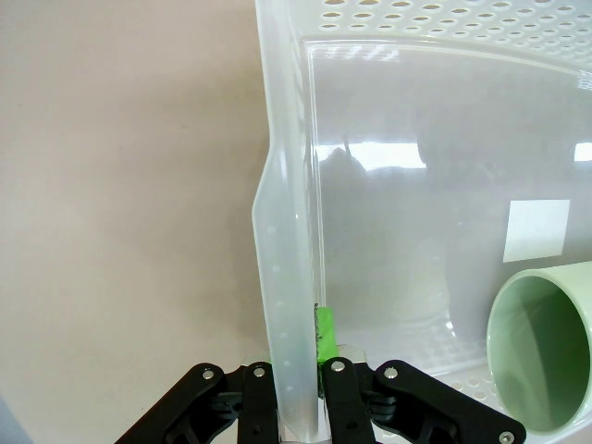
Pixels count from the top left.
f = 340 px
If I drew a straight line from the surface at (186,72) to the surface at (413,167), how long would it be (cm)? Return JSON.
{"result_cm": 11.9}
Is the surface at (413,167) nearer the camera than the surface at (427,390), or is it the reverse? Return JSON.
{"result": "surface at (427,390)"}
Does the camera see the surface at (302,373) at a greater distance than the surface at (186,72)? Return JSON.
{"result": false}
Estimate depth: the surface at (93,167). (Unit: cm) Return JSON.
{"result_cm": 15.0}
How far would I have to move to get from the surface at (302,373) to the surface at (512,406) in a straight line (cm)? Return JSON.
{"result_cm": 17.3}
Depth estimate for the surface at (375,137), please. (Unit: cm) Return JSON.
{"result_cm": 14.9}
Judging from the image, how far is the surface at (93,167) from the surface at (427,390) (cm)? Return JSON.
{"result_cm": 17.4}
